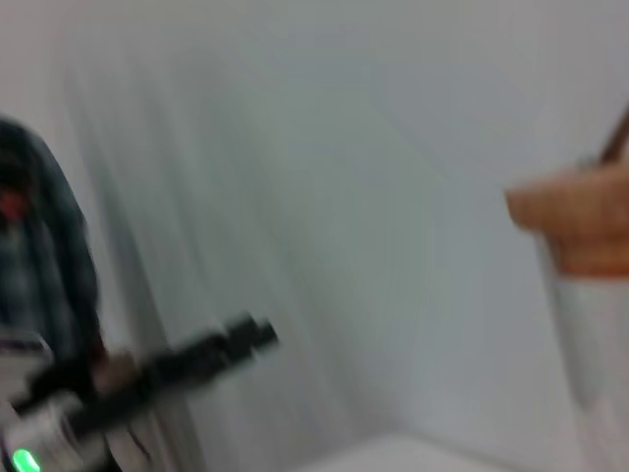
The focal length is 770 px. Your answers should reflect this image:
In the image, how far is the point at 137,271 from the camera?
5.463ft

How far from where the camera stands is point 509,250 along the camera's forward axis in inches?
26.33

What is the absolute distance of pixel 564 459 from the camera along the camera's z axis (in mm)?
684

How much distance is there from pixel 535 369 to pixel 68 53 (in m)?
1.320

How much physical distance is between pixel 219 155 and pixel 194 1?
0.702 feet

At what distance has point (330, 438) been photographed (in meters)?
1.094

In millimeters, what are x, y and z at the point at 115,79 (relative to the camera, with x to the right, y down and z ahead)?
(-368, -289, 1436)

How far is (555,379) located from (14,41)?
154.5 cm

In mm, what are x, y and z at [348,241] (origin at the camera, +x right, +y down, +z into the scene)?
(40, 6, 902)

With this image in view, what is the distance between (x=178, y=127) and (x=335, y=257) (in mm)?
435

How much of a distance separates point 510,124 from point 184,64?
656 mm

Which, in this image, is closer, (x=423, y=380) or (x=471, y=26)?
(x=471, y=26)

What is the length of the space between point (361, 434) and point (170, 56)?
0.626 meters

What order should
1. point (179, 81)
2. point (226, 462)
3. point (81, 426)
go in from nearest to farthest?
point (81, 426) → point (179, 81) → point (226, 462)

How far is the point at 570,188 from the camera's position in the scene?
0.796 ft

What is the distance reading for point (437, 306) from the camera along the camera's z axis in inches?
31.15

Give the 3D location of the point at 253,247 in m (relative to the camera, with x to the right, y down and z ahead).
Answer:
(-0.088, 0.017, 1.120)

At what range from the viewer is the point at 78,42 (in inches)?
62.10

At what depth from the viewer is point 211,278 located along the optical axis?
51.28 inches

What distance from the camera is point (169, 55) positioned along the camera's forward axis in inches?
46.75

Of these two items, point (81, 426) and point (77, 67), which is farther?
point (77, 67)

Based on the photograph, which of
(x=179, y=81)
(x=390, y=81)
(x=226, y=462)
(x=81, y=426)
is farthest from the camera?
(x=226, y=462)

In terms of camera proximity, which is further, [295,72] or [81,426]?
[295,72]
